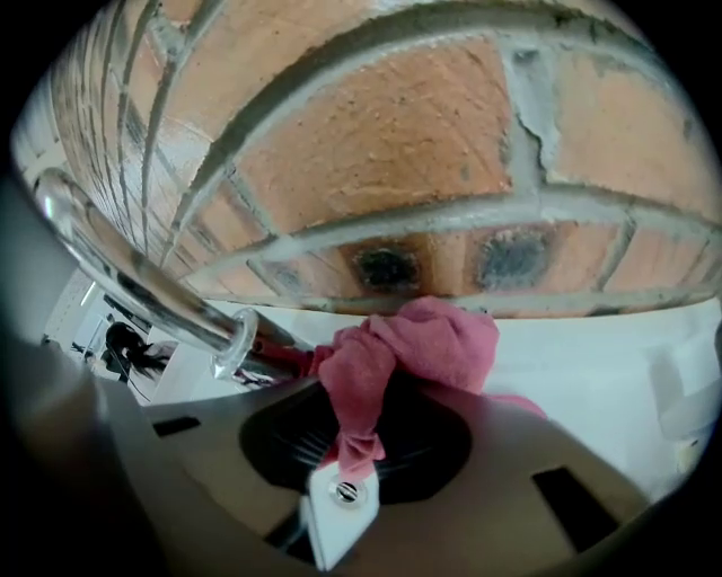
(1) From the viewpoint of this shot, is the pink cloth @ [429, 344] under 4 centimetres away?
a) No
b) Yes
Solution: a) No
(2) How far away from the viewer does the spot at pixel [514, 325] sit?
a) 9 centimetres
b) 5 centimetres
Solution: a) 9 centimetres
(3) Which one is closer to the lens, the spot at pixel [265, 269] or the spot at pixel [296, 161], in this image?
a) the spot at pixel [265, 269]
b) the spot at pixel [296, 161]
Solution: b) the spot at pixel [296, 161]
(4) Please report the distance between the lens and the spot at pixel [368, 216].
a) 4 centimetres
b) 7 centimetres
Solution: b) 7 centimetres
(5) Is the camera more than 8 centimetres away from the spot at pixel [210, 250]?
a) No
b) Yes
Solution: b) Yes
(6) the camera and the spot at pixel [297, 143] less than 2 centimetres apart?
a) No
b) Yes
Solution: a) No
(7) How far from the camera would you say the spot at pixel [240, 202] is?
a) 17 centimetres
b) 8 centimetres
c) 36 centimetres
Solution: b) 8 centimetres
